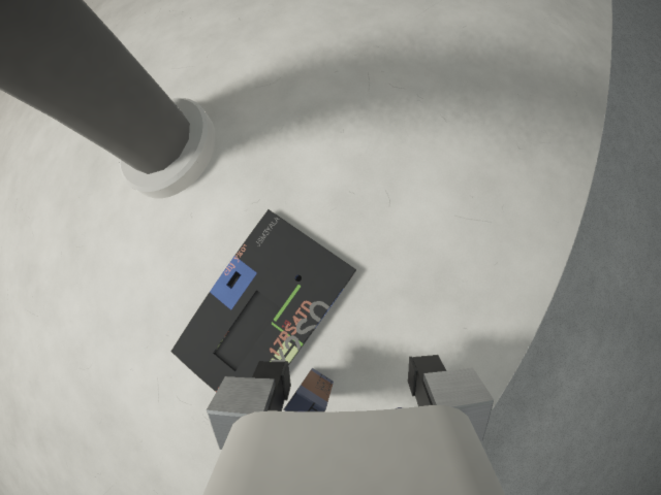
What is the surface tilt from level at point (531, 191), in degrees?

0

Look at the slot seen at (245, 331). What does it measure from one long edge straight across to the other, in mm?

20

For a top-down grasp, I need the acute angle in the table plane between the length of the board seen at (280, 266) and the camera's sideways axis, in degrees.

55

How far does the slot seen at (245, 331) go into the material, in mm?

3

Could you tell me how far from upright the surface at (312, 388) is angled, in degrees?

0

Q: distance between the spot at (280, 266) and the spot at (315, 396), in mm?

91

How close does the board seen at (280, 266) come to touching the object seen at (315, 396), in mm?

14

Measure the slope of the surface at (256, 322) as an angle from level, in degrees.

0

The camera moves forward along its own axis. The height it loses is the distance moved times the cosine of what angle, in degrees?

11

